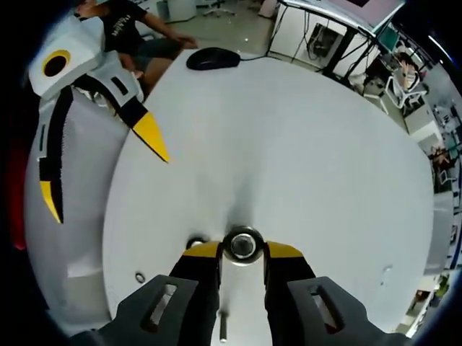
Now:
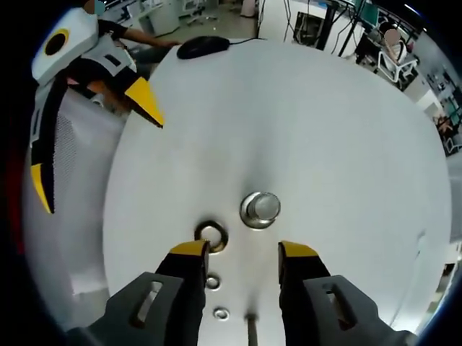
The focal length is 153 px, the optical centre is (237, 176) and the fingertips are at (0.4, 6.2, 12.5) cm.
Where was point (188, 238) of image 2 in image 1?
[180, 249]
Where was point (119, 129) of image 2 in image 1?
[123, 136]
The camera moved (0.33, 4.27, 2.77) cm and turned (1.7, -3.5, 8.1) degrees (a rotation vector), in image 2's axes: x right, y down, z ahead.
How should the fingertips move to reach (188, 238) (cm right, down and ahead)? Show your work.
In image 1: (180, 249)
Lens distortion: too large to triangulate
Depth by eye ≈ 14.8 cm
Right of the camera ≈ -5.2 cm
Down from the camera ≈ 6.7 cm
Offset = (right, down, depth) − fingertips = (-5.2, 6.7, 14.8) − (0.4, 6.2, 12.5) = (-5.6, 0.5, 2.3) cm
Would the fingertips close on that exact spot? no
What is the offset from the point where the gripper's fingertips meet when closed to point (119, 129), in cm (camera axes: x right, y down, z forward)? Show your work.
In image 1: (123, 136)
Lens distortion: too large to triangulate
Depth by eye ≈ 19.5 cm
Right of the camera ≈ -20.0 cm
Down from the camera ≈ -8.0 cm
Offset = (right, down, depth) − fingertips = (-20.0, -8.0, 19.5) − (0.4, 6.2, 12.5) = (-20.4, -14.2, 7.0) cm
Would the fingertips close on that exact spot? no
